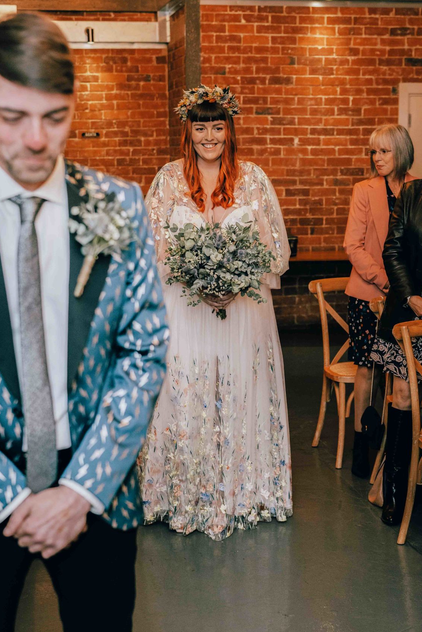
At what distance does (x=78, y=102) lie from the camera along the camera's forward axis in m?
8.60

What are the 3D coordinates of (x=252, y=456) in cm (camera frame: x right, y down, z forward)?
(19, 66, 376)

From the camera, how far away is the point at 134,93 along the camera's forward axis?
877 cm

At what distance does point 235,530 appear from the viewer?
12.2ft

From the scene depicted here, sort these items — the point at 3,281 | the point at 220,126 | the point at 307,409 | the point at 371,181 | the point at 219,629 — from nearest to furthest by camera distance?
the point at 3,281
the point at 219,629
the point at 220,126
the point at 371,181
the point at 307,409

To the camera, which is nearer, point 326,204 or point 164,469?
point 164,469

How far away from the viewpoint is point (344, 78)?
7.87 meters

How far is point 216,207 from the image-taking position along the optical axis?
3.75 metres

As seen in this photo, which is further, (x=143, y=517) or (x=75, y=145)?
(x=75, y=145)

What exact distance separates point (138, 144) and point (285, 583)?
6.49m

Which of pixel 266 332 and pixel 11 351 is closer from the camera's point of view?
pixel 11 351

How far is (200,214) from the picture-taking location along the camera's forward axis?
12.2 ft

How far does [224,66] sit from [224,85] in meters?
0.21

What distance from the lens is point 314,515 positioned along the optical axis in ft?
12.7

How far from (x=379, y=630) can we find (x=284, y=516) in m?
1.05

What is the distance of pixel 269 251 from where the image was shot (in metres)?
3.67

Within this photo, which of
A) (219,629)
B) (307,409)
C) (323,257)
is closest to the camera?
(219,629)

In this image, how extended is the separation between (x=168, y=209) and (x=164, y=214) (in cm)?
3

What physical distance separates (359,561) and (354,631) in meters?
0.58

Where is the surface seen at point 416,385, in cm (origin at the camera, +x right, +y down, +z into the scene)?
(87, 30, 342)

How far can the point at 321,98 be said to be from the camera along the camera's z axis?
7.88 meters

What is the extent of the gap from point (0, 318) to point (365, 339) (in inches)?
130

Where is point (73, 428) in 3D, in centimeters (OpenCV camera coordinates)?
(-26, 21, 150)
